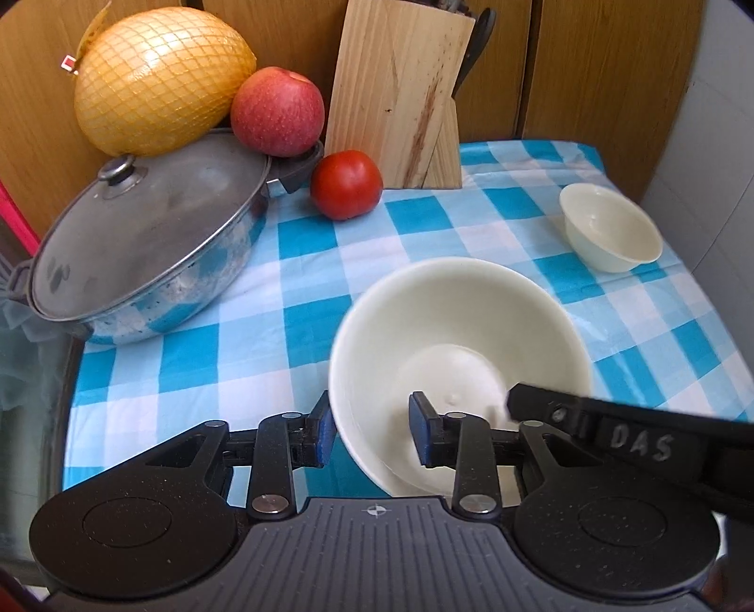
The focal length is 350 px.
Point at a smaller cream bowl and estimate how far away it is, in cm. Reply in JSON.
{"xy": [610, 233], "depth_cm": 30.6}
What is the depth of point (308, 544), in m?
0.05
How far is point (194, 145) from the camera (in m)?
0.26
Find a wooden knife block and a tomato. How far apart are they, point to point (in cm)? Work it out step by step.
Wooden knife block: pixel (401, 94), depth ≈ 27.8 cm
Tomato: pixel (347, 184), depth ≈ 29.9 cm
Offset across the image ≈ 10.0 cm
Depth offset = 29.9 - 27.8 = 2.1 cm
Distance = √(offset across the image² + depth offset²) = √(10.0² + 2.1²) = 10.2 cm
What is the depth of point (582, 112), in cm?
39.3
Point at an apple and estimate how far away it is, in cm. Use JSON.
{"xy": [278, 111], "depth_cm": 23.0}
